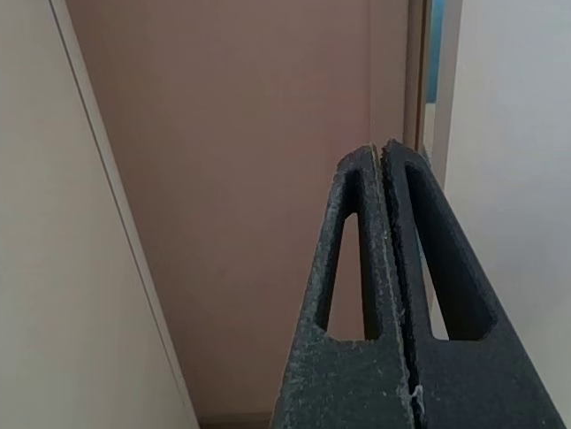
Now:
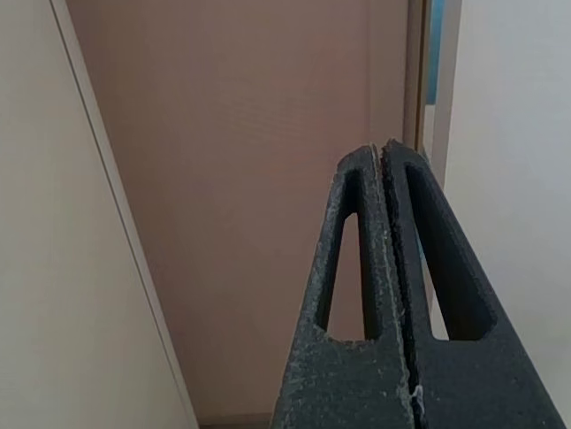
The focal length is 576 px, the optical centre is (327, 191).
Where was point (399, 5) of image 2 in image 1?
[400, 4]
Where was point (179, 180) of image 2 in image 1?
[179, 179]
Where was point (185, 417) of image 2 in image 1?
[185, 416]
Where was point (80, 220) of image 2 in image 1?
[80, 220]
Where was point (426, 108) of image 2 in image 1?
[426, 106]
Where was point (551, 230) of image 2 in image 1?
[552, 229]
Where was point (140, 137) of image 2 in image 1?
[140, 136]
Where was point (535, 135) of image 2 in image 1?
[535, 134]
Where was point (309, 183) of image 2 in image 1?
[309, 182]
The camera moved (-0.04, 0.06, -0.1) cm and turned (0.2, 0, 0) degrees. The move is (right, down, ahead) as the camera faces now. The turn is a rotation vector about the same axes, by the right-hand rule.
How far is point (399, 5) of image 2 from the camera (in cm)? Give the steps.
In image 1: (400, 4)
Lens distortion: small
With the camera's turn undone = (400, 4) rotated by (-0.2, 0, 0) degrees = (400, 6)
Disparity in x = 400 - 399 = 1 px, too small to triangulate
Depth ≈ 50.7 cm
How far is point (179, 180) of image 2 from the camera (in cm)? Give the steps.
In image 1: (179, 179)
Lens distortion: small
With the camera's turn undone = (179, 179) rotated by (-0.2, 0, 0) degrees = (179, 181)
Disparity in y = 181 - 180 = 1 px, too small to triangulate
Depth ≈ 60.1 cm
